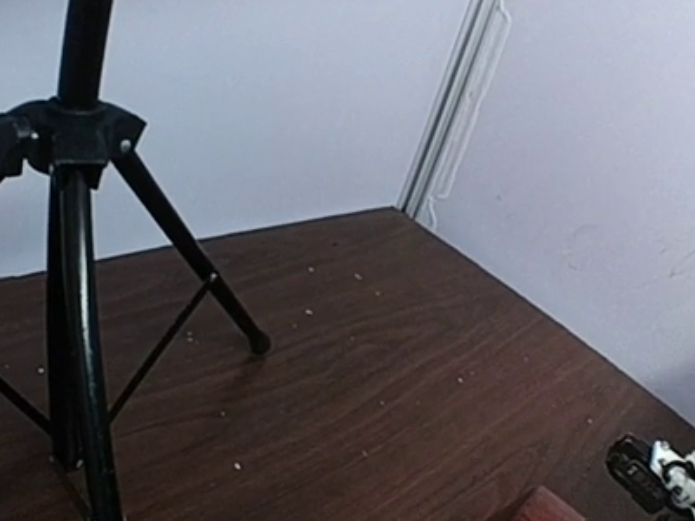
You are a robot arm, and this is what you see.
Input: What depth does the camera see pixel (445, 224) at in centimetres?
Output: 94.5cm, roughly.
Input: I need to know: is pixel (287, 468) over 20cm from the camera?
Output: Yes.
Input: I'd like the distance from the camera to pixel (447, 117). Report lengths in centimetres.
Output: About 88.0cm from the camera.
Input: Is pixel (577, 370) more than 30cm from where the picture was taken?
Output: Yes.
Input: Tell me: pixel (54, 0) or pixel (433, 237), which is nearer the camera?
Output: It looks like pixel (54, 0) is nearer.
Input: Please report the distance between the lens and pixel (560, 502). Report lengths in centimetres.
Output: Maybe 20.0cm.
